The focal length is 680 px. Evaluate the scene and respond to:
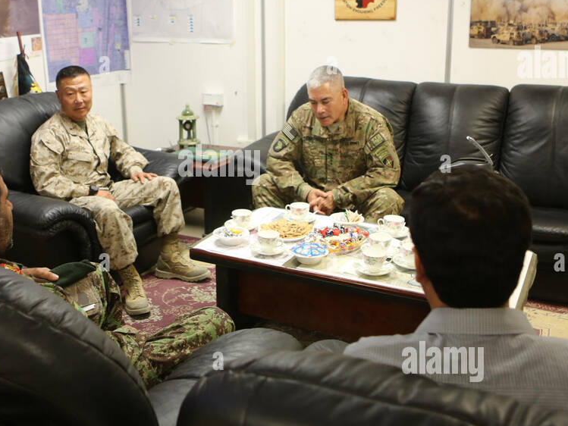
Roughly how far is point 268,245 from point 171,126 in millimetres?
2755

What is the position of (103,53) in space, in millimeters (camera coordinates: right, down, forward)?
(-1353, -1198, 5009)

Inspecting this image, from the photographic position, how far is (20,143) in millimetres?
3598

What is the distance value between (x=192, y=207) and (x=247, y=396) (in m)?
3.50

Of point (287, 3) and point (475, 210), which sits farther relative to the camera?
point (287, 3)

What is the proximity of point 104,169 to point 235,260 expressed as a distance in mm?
1402

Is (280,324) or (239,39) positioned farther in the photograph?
(239,39)

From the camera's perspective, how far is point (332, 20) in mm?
4476

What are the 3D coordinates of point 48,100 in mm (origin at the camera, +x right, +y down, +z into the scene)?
(-1375, -659, 3887)

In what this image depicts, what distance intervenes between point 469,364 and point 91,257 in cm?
249

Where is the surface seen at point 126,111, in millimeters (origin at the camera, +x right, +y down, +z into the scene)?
(-1256, -812, 5343)

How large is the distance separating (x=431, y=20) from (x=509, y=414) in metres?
3.64

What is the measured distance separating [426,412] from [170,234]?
2894 mm

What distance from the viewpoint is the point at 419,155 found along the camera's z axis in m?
4.02

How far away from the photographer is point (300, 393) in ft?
3.18

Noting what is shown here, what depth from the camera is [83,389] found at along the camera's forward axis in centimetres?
123

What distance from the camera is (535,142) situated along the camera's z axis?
3792mm

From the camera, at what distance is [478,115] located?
389cm

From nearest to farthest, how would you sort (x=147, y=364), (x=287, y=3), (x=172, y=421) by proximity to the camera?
(x=172, y=421) < (x=147, y=364) < (x=287, y=3)

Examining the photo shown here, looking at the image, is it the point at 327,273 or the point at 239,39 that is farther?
the point at 239,39

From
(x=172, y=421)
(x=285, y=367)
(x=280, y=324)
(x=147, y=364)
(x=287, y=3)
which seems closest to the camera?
(x=285, y=367)

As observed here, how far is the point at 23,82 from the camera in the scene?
13.9 feet

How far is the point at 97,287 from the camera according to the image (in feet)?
6.62
